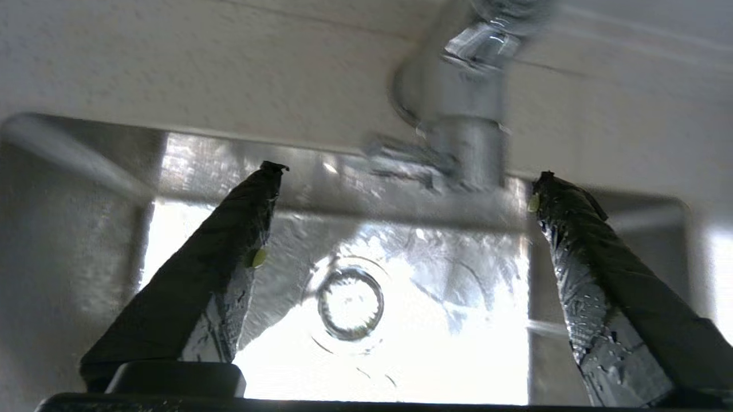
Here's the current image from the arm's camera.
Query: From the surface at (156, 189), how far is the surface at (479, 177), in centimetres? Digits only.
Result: 32.9
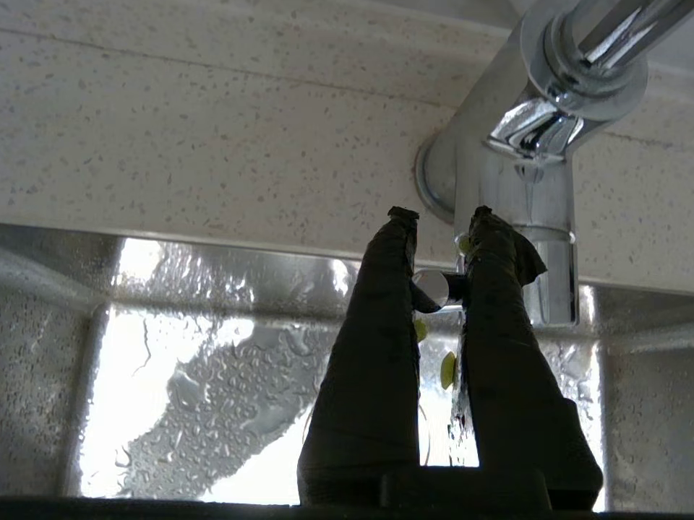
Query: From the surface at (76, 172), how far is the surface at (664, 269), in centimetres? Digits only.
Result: 30.1
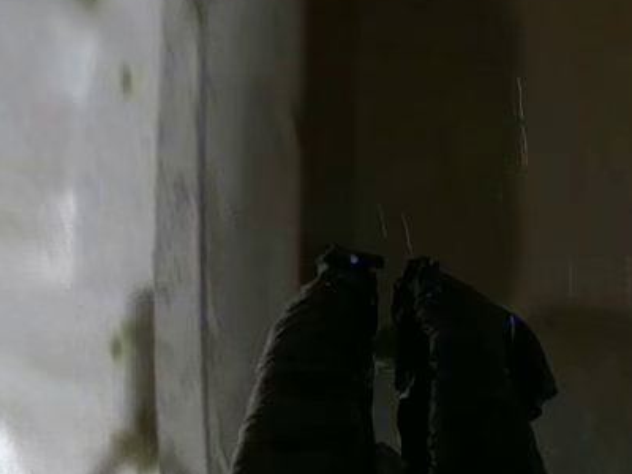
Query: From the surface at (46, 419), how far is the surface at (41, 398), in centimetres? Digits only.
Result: 0.7
